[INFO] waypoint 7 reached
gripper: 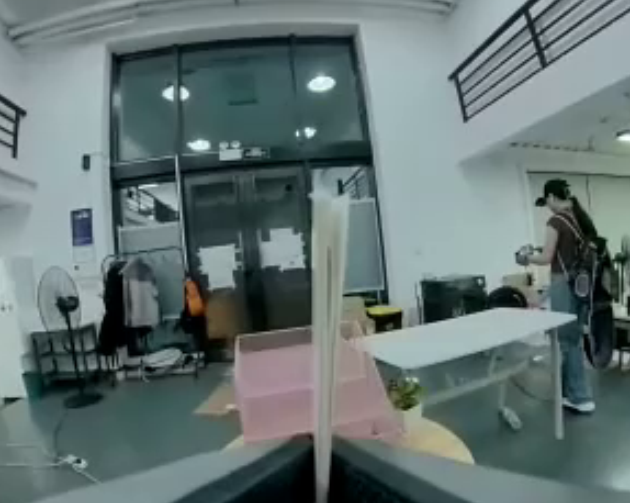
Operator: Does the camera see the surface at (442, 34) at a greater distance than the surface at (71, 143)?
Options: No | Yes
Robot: Yes
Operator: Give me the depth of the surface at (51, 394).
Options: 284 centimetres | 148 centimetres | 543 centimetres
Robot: 284 centimetres
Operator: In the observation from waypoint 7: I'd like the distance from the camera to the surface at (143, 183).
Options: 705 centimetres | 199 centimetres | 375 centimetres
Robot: 375 centimetres
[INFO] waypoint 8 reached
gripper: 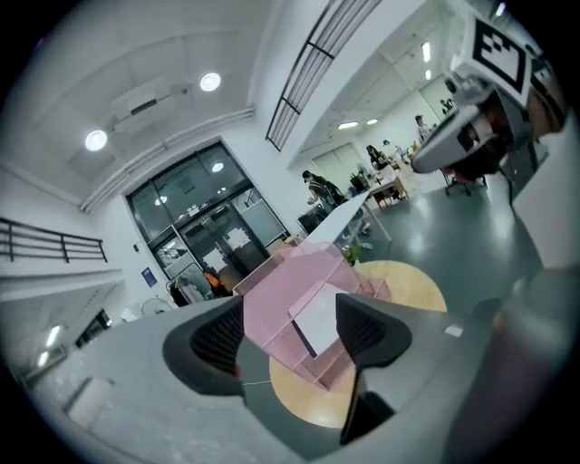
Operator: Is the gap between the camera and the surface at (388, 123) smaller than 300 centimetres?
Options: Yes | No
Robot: No
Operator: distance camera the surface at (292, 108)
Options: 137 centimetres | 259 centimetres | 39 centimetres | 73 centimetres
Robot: 259 centimetres
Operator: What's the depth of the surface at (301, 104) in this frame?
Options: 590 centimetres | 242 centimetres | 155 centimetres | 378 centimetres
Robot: 242 centimetres
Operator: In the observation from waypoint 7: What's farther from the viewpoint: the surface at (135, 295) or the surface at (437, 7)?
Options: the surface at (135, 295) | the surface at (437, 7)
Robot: the surface at (437, 7)
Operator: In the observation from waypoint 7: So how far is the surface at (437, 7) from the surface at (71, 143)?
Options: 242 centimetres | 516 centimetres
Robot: 516 centimetres
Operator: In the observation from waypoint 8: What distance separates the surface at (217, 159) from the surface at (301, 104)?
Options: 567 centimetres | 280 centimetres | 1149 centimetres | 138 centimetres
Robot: 280 centimetres
